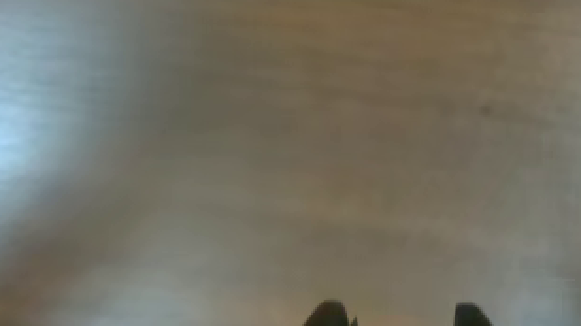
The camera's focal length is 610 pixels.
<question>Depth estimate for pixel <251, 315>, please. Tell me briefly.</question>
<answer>347 millimeters, roughly.</answer>
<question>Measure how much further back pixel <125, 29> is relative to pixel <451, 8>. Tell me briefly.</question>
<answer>It's 45 millimeters deeper.</answer>
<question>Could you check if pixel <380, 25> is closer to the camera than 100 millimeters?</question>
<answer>no</answer>
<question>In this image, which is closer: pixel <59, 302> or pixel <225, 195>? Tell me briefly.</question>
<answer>Pixel <225, 195>.</answer>
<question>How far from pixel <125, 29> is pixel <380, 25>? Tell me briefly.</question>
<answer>Around 114 millimeters, point to point.</answer>
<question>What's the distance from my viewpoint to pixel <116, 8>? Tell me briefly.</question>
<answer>It's about 279 millimeters away.</answer>
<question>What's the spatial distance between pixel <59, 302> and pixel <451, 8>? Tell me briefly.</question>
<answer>roughly 276 millimeters</answer>
